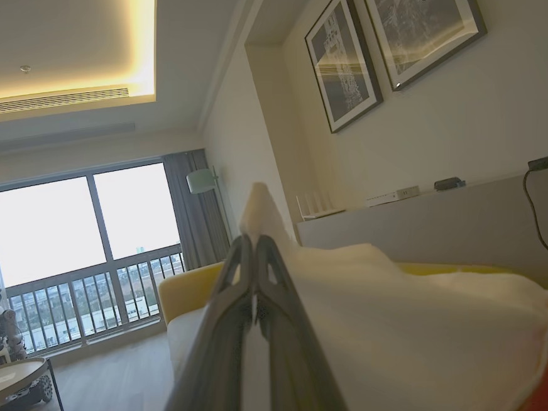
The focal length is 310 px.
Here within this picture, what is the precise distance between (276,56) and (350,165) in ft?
3.24

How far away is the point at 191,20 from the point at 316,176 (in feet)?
4.48

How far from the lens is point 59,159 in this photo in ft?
10.67

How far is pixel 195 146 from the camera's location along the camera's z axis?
12.719 feet

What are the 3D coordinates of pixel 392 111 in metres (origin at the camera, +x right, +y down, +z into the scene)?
(0.549, -0.437, 1.487)

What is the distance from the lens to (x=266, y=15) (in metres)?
1.89

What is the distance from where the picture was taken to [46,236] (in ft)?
10.87

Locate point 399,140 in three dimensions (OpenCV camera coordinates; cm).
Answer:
(57.8, -30.0, 147.6)

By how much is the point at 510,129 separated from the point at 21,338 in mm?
3256

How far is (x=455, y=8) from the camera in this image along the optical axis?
3.684 feet

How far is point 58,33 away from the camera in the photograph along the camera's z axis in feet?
6.70

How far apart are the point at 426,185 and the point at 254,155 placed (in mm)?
1345

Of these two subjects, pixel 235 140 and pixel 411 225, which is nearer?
pixel 411 225

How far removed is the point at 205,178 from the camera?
3.32 m

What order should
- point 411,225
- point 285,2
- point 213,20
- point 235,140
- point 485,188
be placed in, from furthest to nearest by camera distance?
point 235,140
point 213,20
point 285,2
point 411,225
point 485,188

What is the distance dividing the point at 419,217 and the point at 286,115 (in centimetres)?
128.5

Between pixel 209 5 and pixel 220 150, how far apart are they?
1.47 m

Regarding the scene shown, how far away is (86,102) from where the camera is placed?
2.68 m

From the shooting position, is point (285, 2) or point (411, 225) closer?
point (411, 225)

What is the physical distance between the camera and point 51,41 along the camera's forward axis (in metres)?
2.08

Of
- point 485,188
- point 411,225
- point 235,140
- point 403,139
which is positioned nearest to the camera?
point 485,188

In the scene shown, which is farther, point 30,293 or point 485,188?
point 30,293

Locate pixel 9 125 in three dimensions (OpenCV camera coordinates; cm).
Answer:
(-239.9, -73.6, 258.3)
